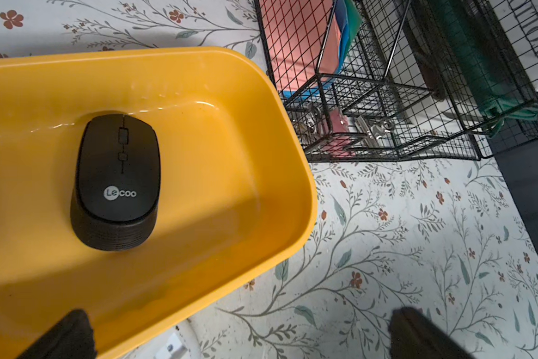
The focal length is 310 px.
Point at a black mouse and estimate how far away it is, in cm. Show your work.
Pixel: (114, 206)
Endpoints: (108, 250), (125, 115)
Apparent span = √((125 − 108)² + (250 − 115)²) = 136 px
True span ≈ 9.5 cm
Depth = focal length × true span ÷ apparent span = 310 × 9.5 ÷ 136 = 21.7 cm
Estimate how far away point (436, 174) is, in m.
0.449
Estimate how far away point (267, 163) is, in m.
0.283
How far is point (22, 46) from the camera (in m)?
0.250
